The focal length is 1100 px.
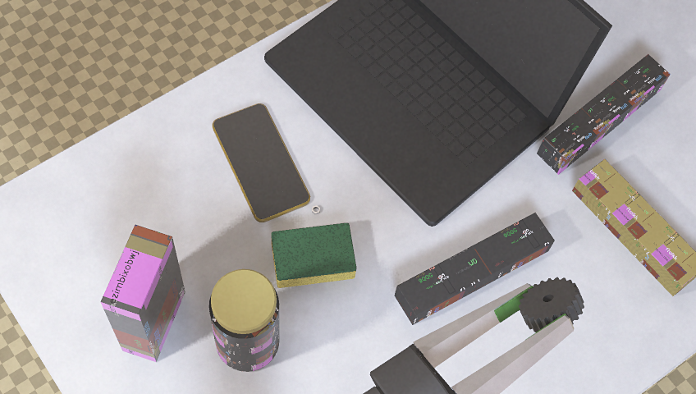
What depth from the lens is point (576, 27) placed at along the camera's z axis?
129.6cm

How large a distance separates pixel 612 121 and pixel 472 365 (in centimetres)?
36.4

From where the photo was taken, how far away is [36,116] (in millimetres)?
2082

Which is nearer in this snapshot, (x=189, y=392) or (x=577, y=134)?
(x=189, y=392)

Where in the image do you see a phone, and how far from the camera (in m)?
(261,162), 1.384 m

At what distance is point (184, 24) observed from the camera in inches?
86.06

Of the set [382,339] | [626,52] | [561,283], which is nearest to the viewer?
[561,283]

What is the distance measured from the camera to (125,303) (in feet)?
3.687

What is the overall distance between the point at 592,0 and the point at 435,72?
26.1cm

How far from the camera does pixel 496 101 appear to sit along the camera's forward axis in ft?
4.708

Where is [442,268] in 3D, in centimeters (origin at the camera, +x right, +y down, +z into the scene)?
(11.3, 8.4, 130.7)

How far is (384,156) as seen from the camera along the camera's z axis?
139.3 cm

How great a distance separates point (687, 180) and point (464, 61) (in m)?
0.327

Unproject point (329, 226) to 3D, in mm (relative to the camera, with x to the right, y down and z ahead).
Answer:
(-22, 35, 1326)

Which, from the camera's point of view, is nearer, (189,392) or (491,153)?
(189,392)

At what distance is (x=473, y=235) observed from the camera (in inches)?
53.82

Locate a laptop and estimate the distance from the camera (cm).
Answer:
[440,84], 144.1 cm

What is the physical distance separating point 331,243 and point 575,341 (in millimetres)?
316

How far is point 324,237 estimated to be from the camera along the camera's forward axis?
1.320m
